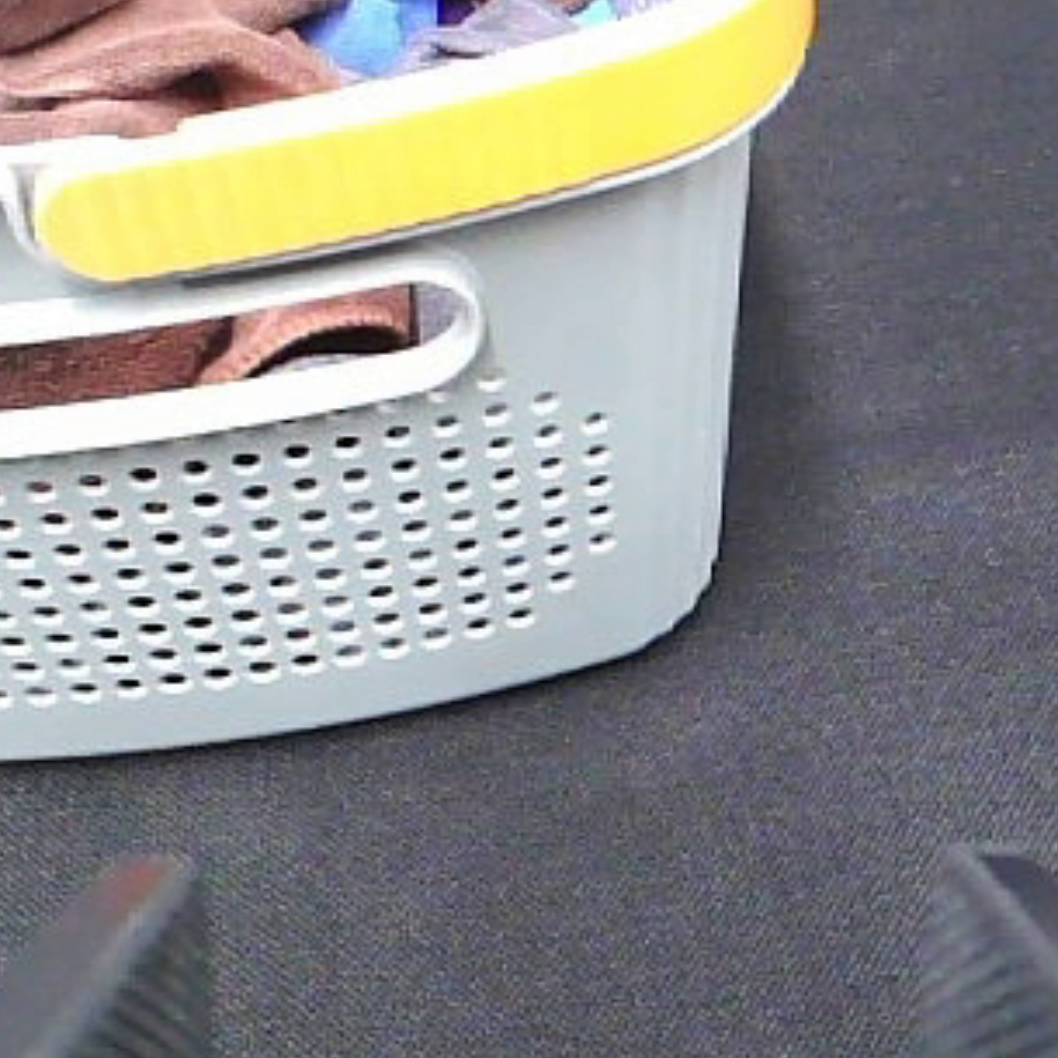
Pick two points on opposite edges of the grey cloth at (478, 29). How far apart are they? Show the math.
Real size ≈ 4.9 cm
Opposite edges: (404, 51), (558, 6)
Size in the image = √((558 − 404)² + (51 − 6)²) = 160 px
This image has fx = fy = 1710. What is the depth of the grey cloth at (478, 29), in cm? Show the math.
Depth = focal length × real size / size in the image = 1710 × 4.9 / 160 = 52.4 cm
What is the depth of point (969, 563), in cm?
44.8
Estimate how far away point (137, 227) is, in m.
0.278
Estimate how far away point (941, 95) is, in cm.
57.5
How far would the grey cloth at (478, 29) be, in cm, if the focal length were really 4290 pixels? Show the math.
Depth = focal length × real size / size in the image = 4290 × 4.9 / 160 = 131.4 cm
